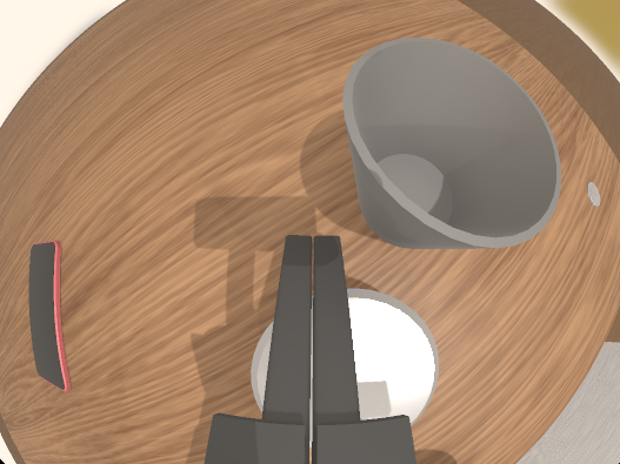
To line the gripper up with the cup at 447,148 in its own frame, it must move 4cm up.
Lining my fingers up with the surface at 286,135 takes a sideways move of 2cm left.
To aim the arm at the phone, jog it 23cm left and 6cm down.
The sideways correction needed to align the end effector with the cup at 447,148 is 8cm right.
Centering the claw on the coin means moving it 28cm right and 2cm up.
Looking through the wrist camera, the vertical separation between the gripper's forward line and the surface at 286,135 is 3cm up.
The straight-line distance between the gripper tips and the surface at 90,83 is 39cm.
